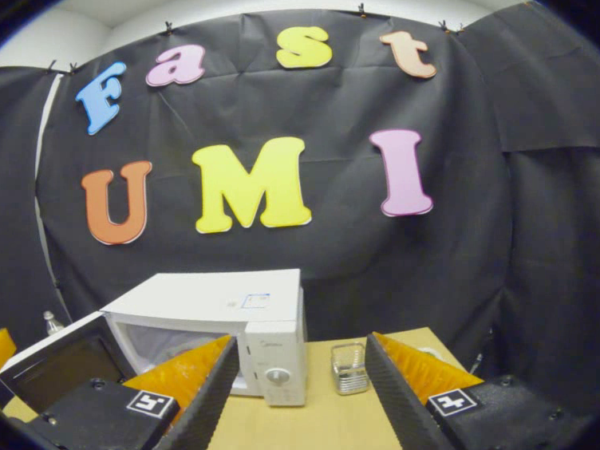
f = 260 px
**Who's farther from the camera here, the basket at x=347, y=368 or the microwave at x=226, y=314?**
the basket

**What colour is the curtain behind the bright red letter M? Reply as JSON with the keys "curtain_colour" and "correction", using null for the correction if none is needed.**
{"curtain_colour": "black", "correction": "The letter M is yellow, not red."}

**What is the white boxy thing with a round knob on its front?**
It is a microwave.

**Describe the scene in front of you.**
My two gripper fingers, with orange parts and black-and-white square markers, reach over a light wooden-looking table. On it are a white microwave with its door open and a small metal wire basket. Behind them hangs a black curtain with colourful letters spelling "Fast UMI".

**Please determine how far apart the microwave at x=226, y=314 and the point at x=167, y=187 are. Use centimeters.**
roughly 53.8 cm

